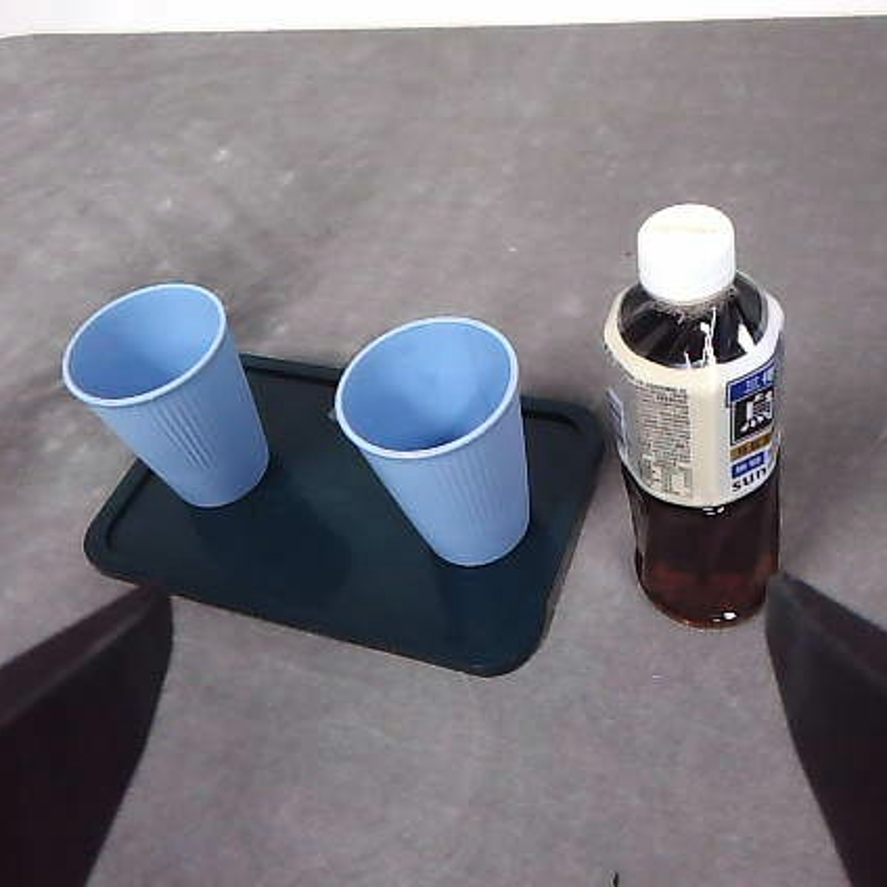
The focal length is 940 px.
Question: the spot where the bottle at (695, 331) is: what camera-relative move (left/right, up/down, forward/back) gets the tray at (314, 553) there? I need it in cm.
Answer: Right 15.5 centimetres, up 10.7 centimetres and back 18.8 centimetres.

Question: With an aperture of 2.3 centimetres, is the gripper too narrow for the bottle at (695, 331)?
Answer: Yes.

